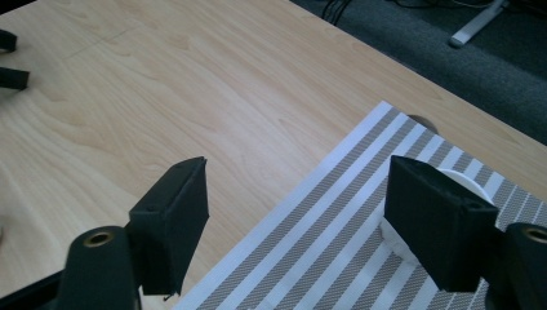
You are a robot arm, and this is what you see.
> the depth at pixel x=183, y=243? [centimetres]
7.6
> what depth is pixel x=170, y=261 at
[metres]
0.068
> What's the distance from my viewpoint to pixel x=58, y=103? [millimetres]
333
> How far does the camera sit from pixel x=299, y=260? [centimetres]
24.8
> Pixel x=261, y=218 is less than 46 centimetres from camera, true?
Yes.
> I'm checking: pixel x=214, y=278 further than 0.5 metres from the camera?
No.
